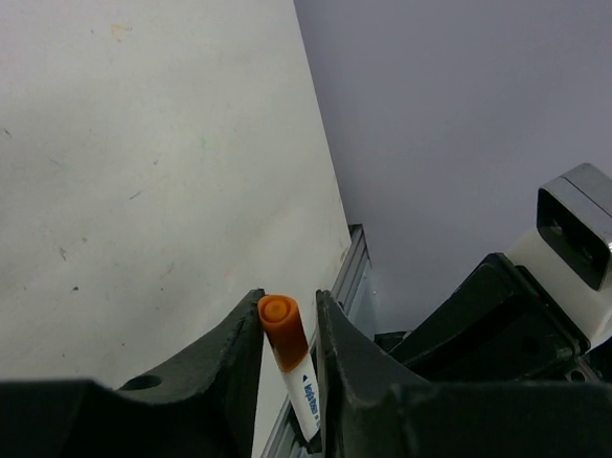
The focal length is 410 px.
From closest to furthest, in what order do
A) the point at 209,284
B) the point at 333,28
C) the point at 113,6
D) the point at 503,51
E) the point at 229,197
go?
the point at 113,6 < the point at 209,284 < the point at 229,197 < the point at 503,51 < the point at 333,28

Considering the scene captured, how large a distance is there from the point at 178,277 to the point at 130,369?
0.235 feet

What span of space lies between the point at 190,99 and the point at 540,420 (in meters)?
0.342

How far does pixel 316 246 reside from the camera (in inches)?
22.07

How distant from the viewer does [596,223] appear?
156 millimetres

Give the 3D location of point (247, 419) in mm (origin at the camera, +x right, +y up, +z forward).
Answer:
(-16, -52, 111)

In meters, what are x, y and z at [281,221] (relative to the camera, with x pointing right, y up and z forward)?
(-0.027, 0.009, 0.468)

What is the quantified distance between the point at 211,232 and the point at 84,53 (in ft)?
0.513

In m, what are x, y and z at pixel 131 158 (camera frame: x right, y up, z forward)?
(-0.114, 0.046, 0.269)

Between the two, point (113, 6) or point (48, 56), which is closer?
point (48, 56)

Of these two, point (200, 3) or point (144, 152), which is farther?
point (200, 3)

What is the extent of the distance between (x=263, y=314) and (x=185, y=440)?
0.226ft

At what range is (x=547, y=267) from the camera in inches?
7.67

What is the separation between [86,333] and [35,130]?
4.38 inches

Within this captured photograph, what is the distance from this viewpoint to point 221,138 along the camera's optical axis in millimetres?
368

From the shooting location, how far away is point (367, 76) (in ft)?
2.021

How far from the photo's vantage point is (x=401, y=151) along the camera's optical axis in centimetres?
65.7

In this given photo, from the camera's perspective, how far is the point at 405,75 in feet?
1.969

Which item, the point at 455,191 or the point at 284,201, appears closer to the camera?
the point at 284,201

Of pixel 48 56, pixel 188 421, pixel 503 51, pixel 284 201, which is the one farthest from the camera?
pixel 503 51

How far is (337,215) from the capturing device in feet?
2.148

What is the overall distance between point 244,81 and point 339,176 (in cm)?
32.6

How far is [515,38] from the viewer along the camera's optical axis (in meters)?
0.536
